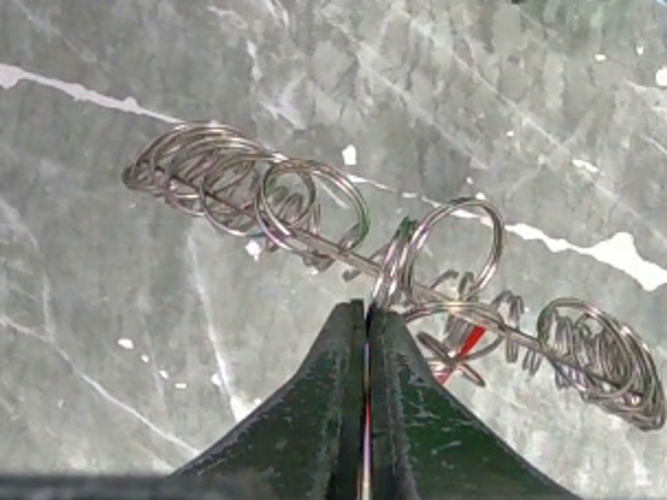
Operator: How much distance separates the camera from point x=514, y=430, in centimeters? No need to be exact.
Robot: 37 cm or so.
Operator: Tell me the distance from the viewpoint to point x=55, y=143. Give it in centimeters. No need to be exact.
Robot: The camera is 39 cm from point x=55, y=143.
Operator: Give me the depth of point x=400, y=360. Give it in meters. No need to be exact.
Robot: Depth: 0.11 m.
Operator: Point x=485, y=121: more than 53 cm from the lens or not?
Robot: no
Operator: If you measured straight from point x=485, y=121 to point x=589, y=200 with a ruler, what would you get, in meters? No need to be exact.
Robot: It comes to 0.06 m.
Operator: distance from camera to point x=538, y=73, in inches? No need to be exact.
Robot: The camera is 15 in from point x=538, y=73.
